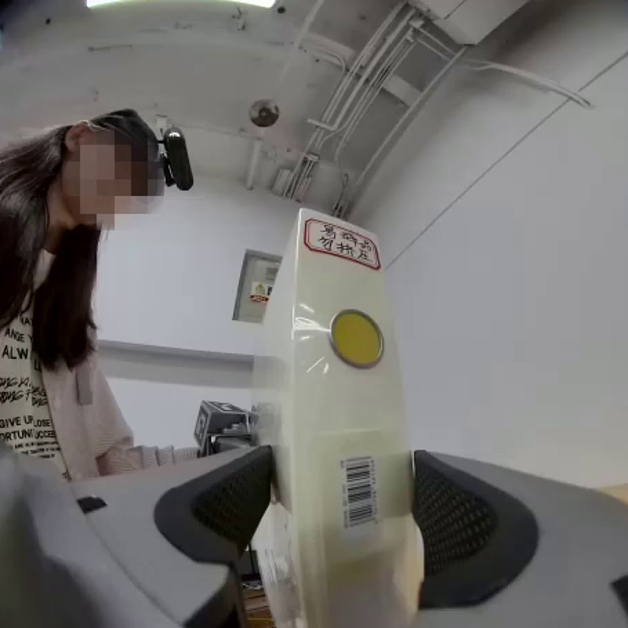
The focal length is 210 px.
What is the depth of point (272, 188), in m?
1.400
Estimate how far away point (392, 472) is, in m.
0.090
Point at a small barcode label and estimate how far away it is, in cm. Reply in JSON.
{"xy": [358, 494], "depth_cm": 8.2}
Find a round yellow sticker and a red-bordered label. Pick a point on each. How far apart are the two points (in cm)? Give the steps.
Round yellow sticker: at (355, 337), depth ≈ 10.1 cm
Red-bordered label: at (344, 240), depth ≈ 10.7 cm
Difference across the image ≈ 5.3 cm
Depth difference = 10.7 - 10.1 = 0.6 cm
Straight-line distance = √(difference across the image² + depth difference²) = √(5.3² + 0.6²) = 5.3 cm
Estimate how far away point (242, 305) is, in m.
1.063
